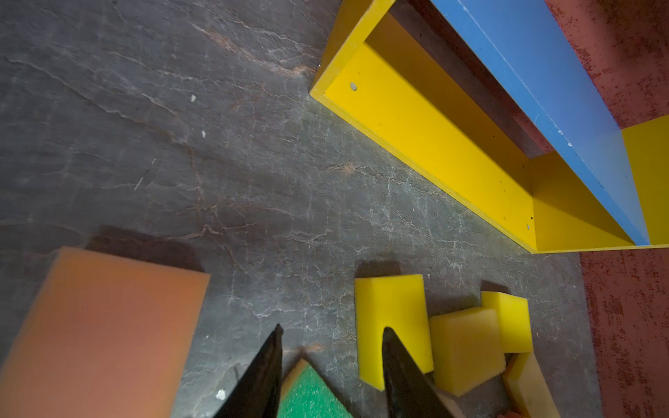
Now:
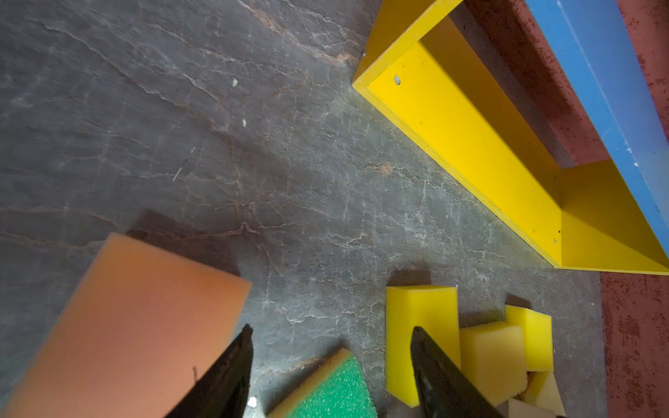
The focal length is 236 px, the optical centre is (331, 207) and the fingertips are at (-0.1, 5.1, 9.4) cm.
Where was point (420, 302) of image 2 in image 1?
[385, 291]
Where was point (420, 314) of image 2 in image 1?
[386, 302]
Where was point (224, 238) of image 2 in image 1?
[186, 240]
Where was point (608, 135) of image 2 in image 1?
[539, 120]
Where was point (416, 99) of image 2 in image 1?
[374, 103]
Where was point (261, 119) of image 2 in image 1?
[220, 130]
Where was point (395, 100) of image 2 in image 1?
[352, 105]
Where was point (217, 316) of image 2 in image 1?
[180, 311]
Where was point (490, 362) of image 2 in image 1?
[464, 346]
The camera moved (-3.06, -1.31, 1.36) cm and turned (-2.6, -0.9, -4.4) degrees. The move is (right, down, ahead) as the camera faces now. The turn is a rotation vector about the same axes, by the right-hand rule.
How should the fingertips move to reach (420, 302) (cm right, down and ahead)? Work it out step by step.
Match in image 1: (385, 291)
Lens distortion: small
With the camera's turn undone = (385, 291) rotated by (2.6, 0.9, 4.4) degrees = (382, 283)
Disparity in x = 382 − 420 = -38 px
Pixels from centre = 382 − 331 = 51 px
Depth = (focal length × move right − pixels from centre × move ahead) / disparity = (236 × (-3.06) − 51 × 1.36) / (-38) = (-722.16 − 69.36) / (-38) = -791.52 / (-38) = 20.8 cm
Right of the camera ≈ 7.8 cm
Down from the camera ≈ 7.8 cm
Offset = (right, down, depth) − fingertips = (7.8, 7.8, 20.8) − (-0.1, 5.1, 9.4) = (7.9, 2.7, 11.4) cm
Between the fingers? no
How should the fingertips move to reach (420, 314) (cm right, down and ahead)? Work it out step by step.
Match in image 1: (386, 302)
Lens distortion: small
With the camera's turn undone = (386, 302) rotated by (2.6, 0.9, 4.4) degrees = (382, 294)
Disparity in x = 382 − 420 = -38 px
Pixels from centre = 382 − 331 = 51 px
Depth = (focal length × move right − pixels from centre × move ahead) / disparity = (236 × (-3.06) − 51 × 1.36) / (-38) = (-722.16 − 69.36) / (-38) = -791.52 / (-38) = 20.8 cm
Right of the camera ≈ 7.8 cm
Down from the camera ≈ 8.8 cm
Offset = (right, down, depth) − fingertips = (7.8, 8.8, 20.8) − (-0.1, 5.1, 9.4) = (7.9, 3.7, 11.4) cm
Between the fingers? no
